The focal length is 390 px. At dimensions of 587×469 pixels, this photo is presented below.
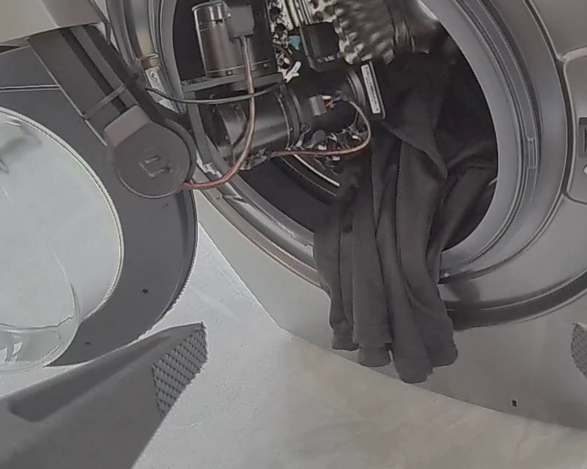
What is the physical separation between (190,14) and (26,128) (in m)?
0.21

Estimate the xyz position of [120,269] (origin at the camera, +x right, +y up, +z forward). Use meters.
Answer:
(-0.205, -0.047, 0.467)

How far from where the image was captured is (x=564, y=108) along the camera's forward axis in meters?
0.15

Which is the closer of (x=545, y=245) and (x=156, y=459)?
(x=545, y=245)

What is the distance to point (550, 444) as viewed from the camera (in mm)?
430

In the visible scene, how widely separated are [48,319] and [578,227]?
47.6 cm

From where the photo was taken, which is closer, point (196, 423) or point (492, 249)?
point (492, 249)

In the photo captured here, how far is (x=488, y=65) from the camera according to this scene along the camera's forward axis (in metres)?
0.16

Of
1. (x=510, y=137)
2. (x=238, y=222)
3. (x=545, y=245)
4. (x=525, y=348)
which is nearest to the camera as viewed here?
(x=510, y=137)

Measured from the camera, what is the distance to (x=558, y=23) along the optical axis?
0.409 feet

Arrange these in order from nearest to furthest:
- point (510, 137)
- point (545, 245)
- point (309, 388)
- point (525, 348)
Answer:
point (510, 137)
point (545, 245)
point (525, 348)
point (309, 388)

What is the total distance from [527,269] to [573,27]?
181 millimetres

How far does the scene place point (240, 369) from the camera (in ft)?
2.45

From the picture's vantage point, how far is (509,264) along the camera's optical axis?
0.26 meters

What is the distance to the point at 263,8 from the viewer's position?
24.7 centimetres

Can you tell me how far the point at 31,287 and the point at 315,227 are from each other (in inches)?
11.62

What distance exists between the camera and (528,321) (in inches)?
11.47

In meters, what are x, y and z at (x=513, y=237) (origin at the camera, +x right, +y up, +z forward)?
(0.145, -0.008, 0.238)

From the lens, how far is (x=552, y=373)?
1.108 feet

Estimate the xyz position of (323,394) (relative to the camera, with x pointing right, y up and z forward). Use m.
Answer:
(0.042, -0.263, 0.641)

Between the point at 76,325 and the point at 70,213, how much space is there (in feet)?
0.38

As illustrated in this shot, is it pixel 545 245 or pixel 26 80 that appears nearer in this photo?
pixel 545 245

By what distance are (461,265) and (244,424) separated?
1.712 feet
